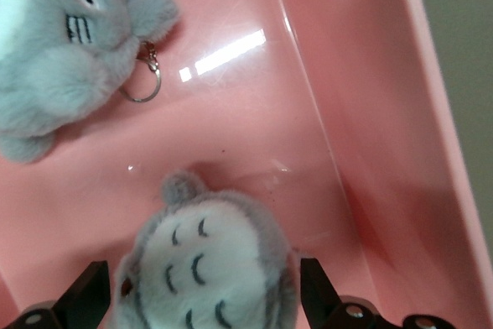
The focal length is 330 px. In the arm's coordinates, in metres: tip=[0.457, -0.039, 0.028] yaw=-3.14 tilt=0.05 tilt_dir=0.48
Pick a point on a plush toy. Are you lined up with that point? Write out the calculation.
Plush toy: at (206, 278)
Where the gripper would land: (205, 265)
Error right in the image: about 0.004 m
Error up in the image: about 0.009 m (measured in the arm's xy plane; from this camera angle, the point appears below the landing spot)
Image right, in the arm's axes = (cos(yaw), sin(yaw)) = (cos(-3.14), sin(-3.14)) = (-1.000, -0.002)
Image up, in the arm's axes = (-sin(yaw), cos(yaw)) = (0.002, -1.000)
Move = error right * image right + error up * image up = 0.004 * (-1.000, -0.002) + 0.009 * (0.002, -1.000) = (-0.004, -0.009) m
New position = tip + move = (0.457, -0.039) + (-0.004, -0.009) = (0.453, -0.048) m
Distance to move = sqrt((-0.004)^2 + (-0.009)^2) = 0.010 m
Lined up (within 0.02 m)? 0.010 < 0.02, so yes
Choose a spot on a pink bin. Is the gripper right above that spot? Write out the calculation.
Pink bin: at (302, 99)
Where the gripper would land: (205, 265)
Error right in the image: about 0.053 m
Error up in the image: about 0.082 m
Image right, in the arm's axes = (cos(yaw), sin(yaw)) = (cos(-3.14), sin(-3.14)) = (-1.000, -0.002)
Image up, in the arm's axes = (-sin(yaw), cos(yaw)) = (0.002, -1.000)
Move = error right * image right + error up * image up = 0.053 * (-1.000, -0.002) + 0.082 * (0.002, -1.000) = (-0.053, -0.082) m
New position = tip + move = (0.457, -0.039) + (-0.053, -0.082) = (0.404, -0.121) m
Distance to move = sqrt((-0.053)^2 + (-0.082)^2) = 0.098 m
Lined up (within 0.02 m)? 0.098 >= 0.02, so no
